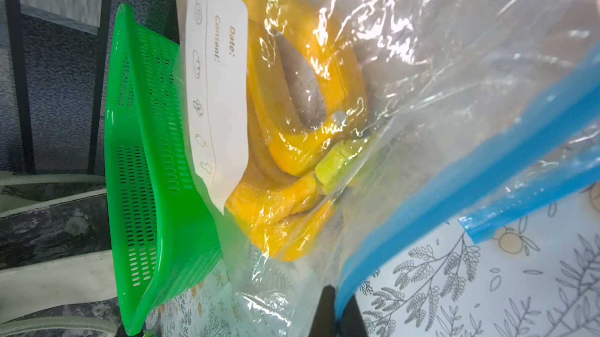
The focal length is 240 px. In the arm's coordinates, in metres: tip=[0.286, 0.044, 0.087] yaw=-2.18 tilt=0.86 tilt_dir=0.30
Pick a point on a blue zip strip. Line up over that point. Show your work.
Blue zip strip: pixel (494, 219)
Going straight down, the gripper lands at: (419, 249)
Gap right in the picture ≈ 0.040 m
Gap up in the picture ≈ 0.023 m
Picture right, in the arm's axes = (cos(yaw), sin(yaw)) = (cos(-2.18), sin(-2.18)) = (-0.572, -0.820)
Picture up, in the arm's axes = (-sin(yaw), cos(yaw)) = (0.820, -0.572)
Move = gap right × picture right + gap up × picture up = 0.040 × (-0.572, -0.820) + 0.023 × (0.820, -0.572) = (-0.004, -0.046) m
Goal = tip + move = (0.286, 0.044) + (-0.004, -0.046) = (0.282, -0.002) m
Distance to move = √((-0.004)² + (-0.046)²) = 0.046 m
Lined up already (within 0.02 m)? 0.046 ≥ 0.02, so no
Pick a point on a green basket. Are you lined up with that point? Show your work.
Green basket: pixel (165, 243)
Going straight down, the gripper lands at: (419, 249)
Gap right in the picture ≈ -0.178 m
Gap up in the picture ≈ -0.014 m (measured in the arm's xy plane; from this camera angle, the point appears above the landing spot)
Picture right, in the arm's axes = (cos(yaw), sin(yaw)) = (cos(-2.18), sin(-2.18)) = (-0.572, -0.820)
Picture up, in the arm's axes = (-sin(yaw), cos(yaw)) = (0.820, -0.572)
Move = gap right × picture right + gap up × picture up = -0.178 × (-0.572, -0.820) + (-0.014) × (0.820, -0.572) = (0.090, 0.154) m
Goal = tip + move = (0.286, 0.044) + (0.090, 0.154) = (0.376, 0.198) m
Distance to move = √(0.090² + 0.154²) = 0.178 m
Lined up (within 0.02 m)? 0.178 ≥ 0.02, so no
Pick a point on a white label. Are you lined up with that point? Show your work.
White label: pixel (216, 12)
Going straight down, the gripper lands at: (419, 249)
Gap right in the picture ≈ -0.082 m
Gap up in the picture ≈ 0.132 m
Picture right, in the arm's axes = (cos(yaw), sin(yaw)) = (cos(-2.18), sin(-2.18)) = (-0.572, -0.820)
Picture up, in the arm's axes = (-sin(yaw), cos(yaw)) = (0.820, -0.572)
Move = gap right × picture right + gap up × picture up = -0.082 × (-0.572, -0.820) + 0.132 × (0.820, -0.572) = (0.155, -0.008) m
Goal = tip + move = (0.286, 0.044) + (0.155, -0.008) = (0.441, 0.036) m
Distance to move = √(0.155² + (-0.008)²) = 0.155 m
Lined up (within 0.02 m)? 0.155 ≥ 0.02, so no
